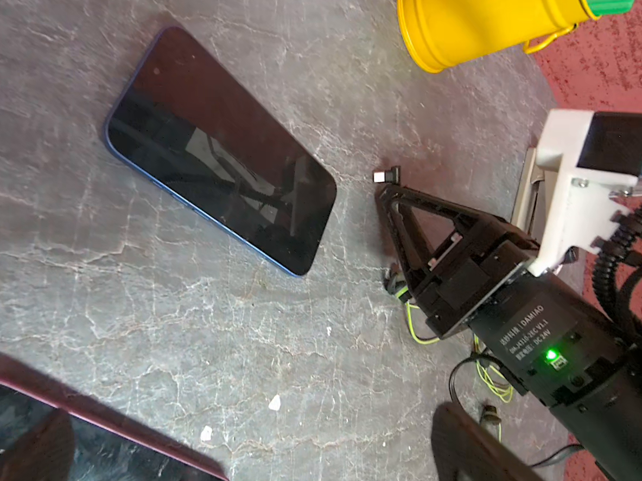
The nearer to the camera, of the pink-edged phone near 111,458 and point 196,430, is the pink-edged phone near 111,458.
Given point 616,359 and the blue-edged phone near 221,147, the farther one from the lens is point 616,359.
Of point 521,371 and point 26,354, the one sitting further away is point 521,371.
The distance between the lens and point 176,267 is 18.1 centimeters.
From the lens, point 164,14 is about 17.1 centimeters away.
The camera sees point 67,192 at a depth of 14.3 centimeters.
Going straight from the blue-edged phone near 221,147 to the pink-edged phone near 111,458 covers 14.8 centimeters.
